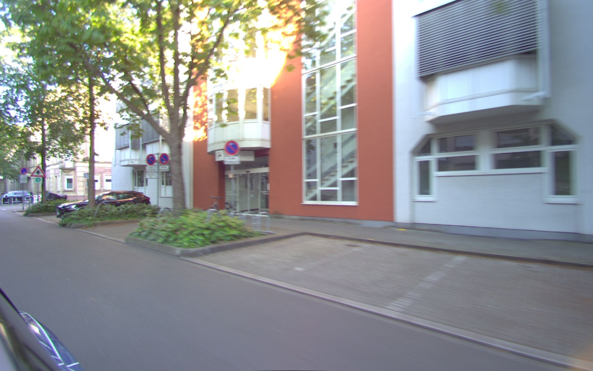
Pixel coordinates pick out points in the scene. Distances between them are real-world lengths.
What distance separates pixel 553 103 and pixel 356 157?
607 centimetres

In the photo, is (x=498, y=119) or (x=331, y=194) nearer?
(x=498, y=119)

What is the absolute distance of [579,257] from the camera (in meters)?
6.11

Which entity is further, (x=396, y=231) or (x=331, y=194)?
(x=331, y=194)

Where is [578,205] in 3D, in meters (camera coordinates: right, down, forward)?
(7.17, 0.51, 7.72)

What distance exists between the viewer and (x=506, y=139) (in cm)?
879

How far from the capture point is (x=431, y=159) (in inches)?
395

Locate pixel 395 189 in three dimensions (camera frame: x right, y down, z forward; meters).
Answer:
(3.64, 0.18, 10.83)

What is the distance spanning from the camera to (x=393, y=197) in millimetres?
10843

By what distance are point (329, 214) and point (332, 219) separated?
0.26 meters

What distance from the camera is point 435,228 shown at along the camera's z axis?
32.5ft

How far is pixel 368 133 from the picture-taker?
1151cm

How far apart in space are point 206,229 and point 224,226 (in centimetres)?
51

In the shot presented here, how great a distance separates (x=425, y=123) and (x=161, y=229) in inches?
337

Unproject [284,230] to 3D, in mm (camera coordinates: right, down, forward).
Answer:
(-257, 1525, 10432)

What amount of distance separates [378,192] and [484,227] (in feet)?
11.3

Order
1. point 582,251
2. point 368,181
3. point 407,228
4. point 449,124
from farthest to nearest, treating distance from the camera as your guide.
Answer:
point 368,181 → point 407,228 → point 449,124 → point 582,251

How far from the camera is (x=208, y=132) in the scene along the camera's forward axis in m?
16.3

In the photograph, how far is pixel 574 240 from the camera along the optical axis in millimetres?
7764

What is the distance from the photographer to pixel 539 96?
7478 millimetres

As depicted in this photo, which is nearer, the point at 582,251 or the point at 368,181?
the point at 582,251

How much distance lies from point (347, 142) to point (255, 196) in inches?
316

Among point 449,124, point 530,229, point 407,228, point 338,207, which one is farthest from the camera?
point 338,207
